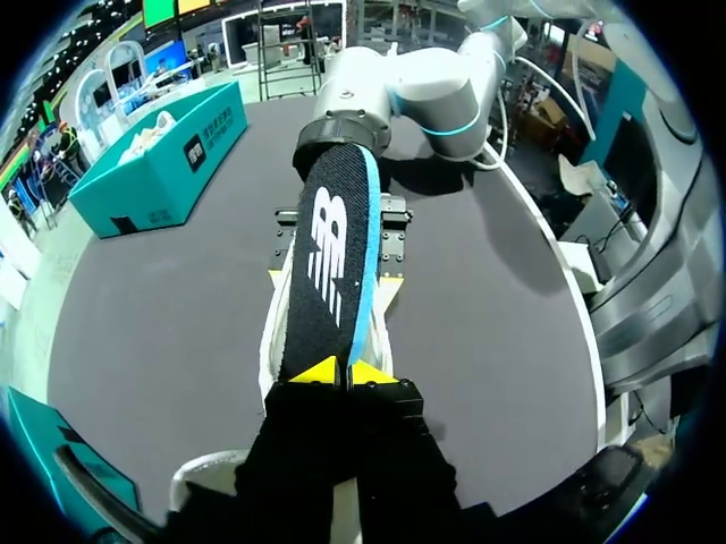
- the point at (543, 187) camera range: 169.8 cm
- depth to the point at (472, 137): 26.7 cm
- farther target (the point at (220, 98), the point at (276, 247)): the point at (220, 98)
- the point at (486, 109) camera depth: 25.3 cm
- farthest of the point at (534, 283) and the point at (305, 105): the point at (305, 105)
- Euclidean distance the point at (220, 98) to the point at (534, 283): 64.8 cm
